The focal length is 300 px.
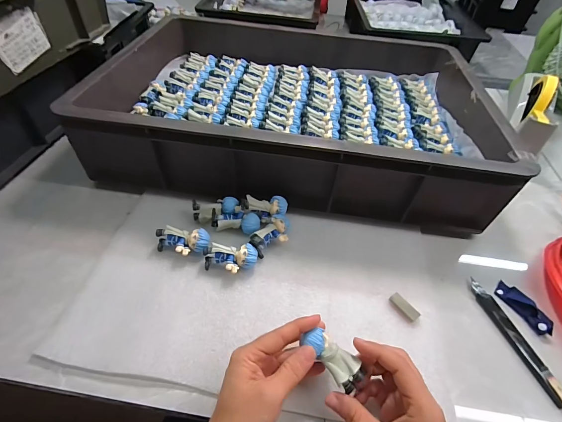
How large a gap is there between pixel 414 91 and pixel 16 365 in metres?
0.712

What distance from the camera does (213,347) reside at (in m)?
0.313

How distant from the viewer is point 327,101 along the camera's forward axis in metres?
0.553

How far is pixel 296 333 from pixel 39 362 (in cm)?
25.3

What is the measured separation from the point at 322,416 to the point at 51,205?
0.439m

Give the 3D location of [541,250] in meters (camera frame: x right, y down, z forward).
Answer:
(0.359, 0.055, 0.419)

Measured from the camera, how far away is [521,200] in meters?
0.502

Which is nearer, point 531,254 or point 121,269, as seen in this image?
point 121,269

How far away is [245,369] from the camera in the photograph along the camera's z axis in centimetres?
25.1

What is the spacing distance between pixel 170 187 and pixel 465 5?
2400 millimetres

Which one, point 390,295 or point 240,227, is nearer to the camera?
point 390,295

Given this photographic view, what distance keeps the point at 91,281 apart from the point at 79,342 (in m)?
0.072

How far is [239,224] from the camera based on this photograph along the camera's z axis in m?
0.405

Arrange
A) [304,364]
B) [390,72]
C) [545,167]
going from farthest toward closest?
1. [390,72]
2. [545,167]
3. [304,364]

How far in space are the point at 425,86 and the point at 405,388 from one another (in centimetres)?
58.8

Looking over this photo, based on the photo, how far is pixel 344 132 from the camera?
489 mm

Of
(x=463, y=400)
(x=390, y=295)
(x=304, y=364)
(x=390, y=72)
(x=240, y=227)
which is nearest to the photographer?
(x=304, y=364)

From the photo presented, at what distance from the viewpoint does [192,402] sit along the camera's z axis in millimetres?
286

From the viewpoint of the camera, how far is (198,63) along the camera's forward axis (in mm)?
631

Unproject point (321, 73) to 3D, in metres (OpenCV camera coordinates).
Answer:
(0.083, -0.283, 0.629)

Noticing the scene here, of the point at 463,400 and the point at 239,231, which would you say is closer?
the point at 463,400

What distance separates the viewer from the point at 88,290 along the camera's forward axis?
34.8cm

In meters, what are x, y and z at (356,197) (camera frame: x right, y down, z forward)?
(0.103, -0.019, 0.415)
